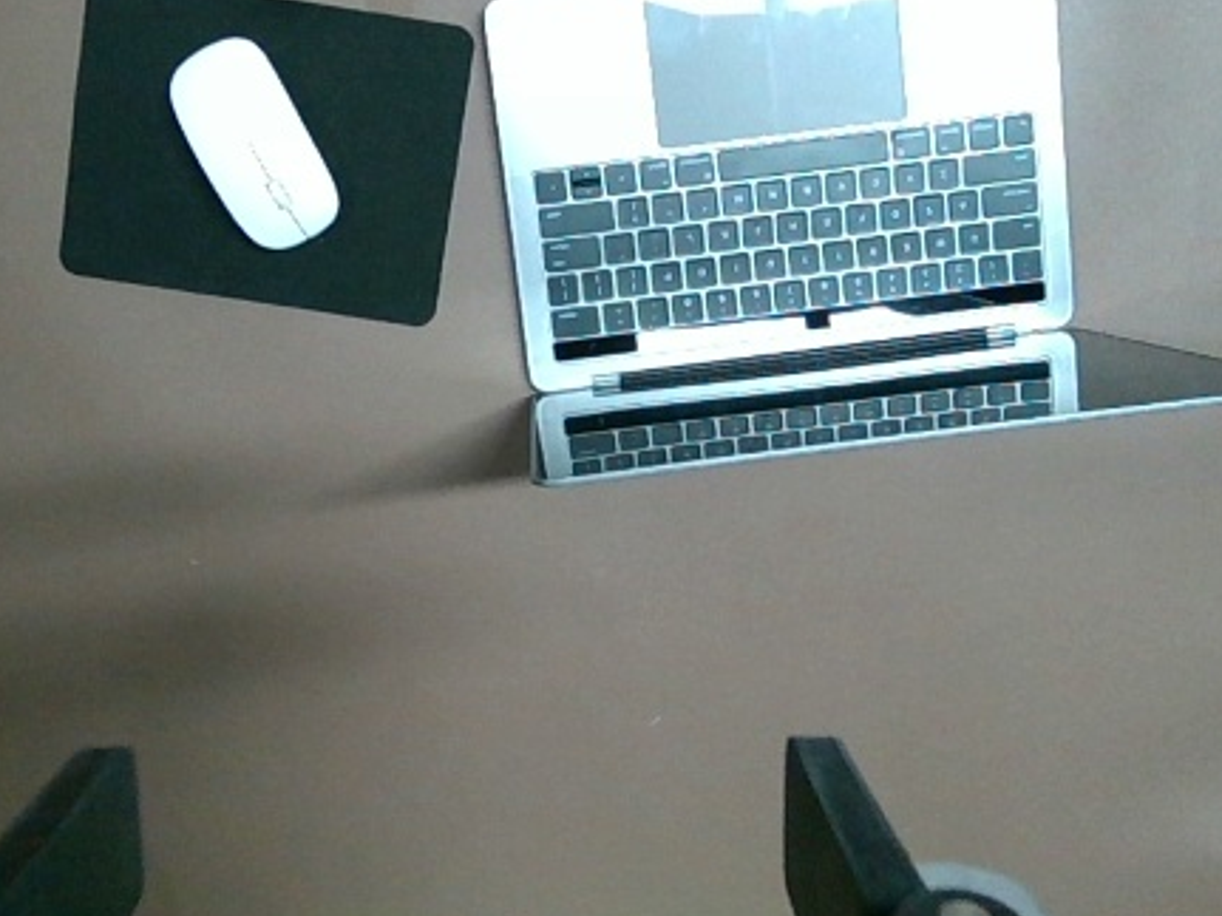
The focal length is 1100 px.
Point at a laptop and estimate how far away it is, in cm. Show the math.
Pixel: (789, 185)
Edges: (515, 241), (1064, 176)
Apparent size = √((1064 − 515)² + (241 − 176)²) = 553 px
Real size ≈ 30.0 cm
Distance from the camera = focal length × real size / apparent size = 1100 × 30.0 / 553 = 59.7 cm
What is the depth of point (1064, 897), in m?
0.657
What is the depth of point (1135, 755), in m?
0.646
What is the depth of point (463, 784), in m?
0.643
